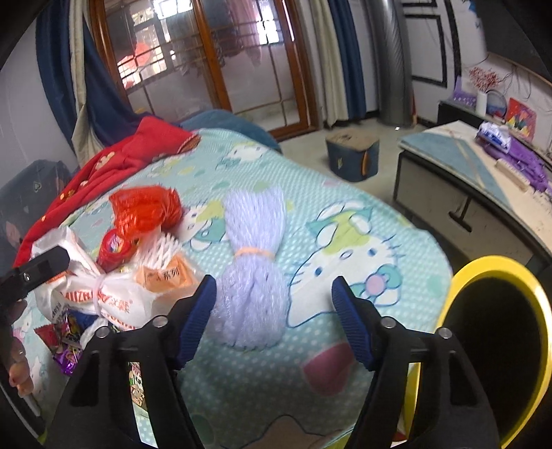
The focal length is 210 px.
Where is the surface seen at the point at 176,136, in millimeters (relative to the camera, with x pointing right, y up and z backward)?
(-231, 212, -432)

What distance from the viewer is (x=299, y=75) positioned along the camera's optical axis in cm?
164.8

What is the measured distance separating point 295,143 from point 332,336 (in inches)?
73.32

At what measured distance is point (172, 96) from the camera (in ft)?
4.437

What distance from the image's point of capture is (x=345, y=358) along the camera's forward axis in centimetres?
10.1

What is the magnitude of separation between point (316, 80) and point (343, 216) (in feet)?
6.437

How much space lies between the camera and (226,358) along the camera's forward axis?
0.378 feet

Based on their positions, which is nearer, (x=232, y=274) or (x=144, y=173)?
(x=232, y=274)

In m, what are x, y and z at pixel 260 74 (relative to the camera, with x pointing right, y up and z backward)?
(-0.125, 1.363, -1.547)

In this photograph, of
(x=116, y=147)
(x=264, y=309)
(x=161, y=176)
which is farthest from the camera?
(x=116, y=147)

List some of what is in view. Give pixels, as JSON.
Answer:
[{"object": "pale lilac foam-net sleeve", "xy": [252, 263]}, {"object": "yellow-rimmed bin", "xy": [459, 287]}]

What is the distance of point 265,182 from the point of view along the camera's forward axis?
0.270 meters

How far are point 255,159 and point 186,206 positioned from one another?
13.2cm

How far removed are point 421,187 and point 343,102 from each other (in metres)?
1.437

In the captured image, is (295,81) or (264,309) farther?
(295,81)

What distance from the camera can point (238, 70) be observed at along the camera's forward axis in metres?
1.455

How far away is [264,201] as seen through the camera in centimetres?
20.1

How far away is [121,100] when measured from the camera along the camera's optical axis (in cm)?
98.5
